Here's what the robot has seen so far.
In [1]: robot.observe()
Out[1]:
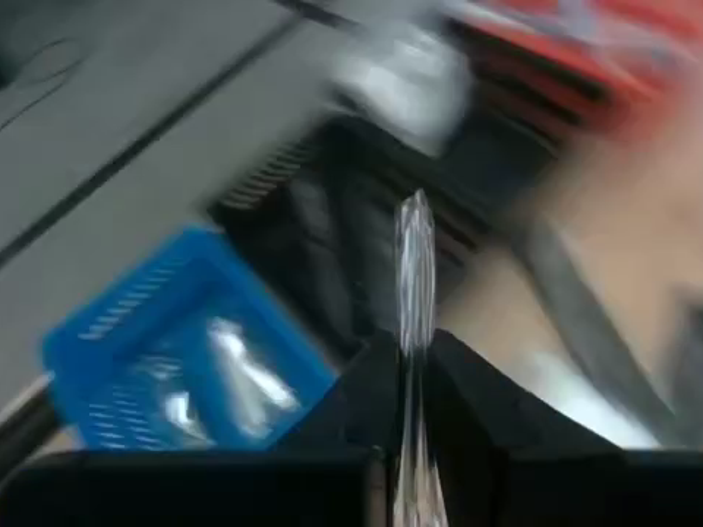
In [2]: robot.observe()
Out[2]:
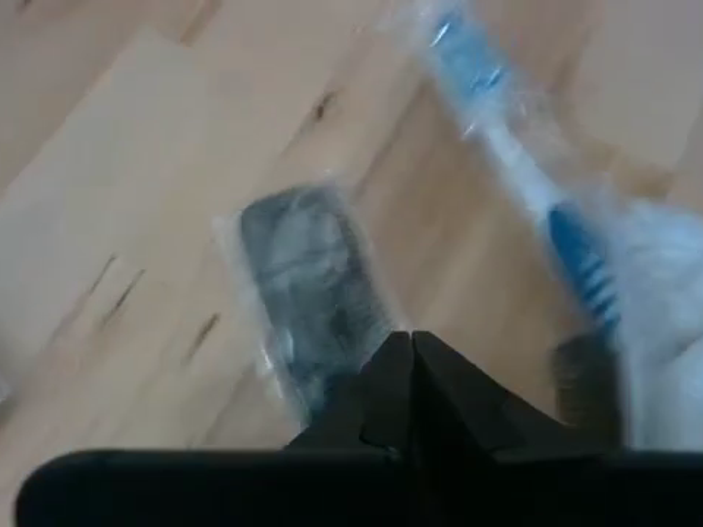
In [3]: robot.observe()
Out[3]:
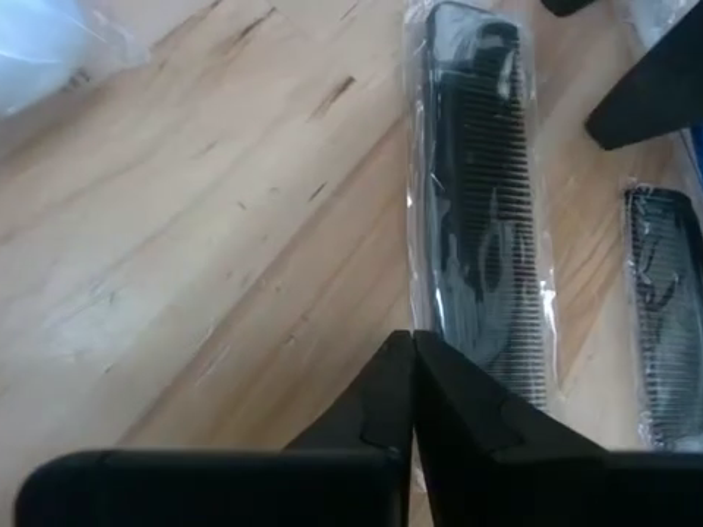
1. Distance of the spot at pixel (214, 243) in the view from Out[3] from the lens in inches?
3.8
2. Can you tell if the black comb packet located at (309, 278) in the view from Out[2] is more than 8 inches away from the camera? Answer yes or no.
no
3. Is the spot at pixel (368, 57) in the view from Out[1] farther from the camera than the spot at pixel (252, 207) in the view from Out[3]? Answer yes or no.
yes
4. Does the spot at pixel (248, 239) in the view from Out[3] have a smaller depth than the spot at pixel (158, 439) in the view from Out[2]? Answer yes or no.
yes
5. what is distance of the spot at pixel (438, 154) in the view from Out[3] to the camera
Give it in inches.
4.7
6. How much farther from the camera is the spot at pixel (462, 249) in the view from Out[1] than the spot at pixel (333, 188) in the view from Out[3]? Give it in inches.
7.2
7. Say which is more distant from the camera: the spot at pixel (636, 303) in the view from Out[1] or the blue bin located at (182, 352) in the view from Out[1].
blue bin located at (182, 352) in the view from Out[1]
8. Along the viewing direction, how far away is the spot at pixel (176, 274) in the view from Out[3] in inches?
3.7
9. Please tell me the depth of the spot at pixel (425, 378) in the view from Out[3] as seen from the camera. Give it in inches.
3.3
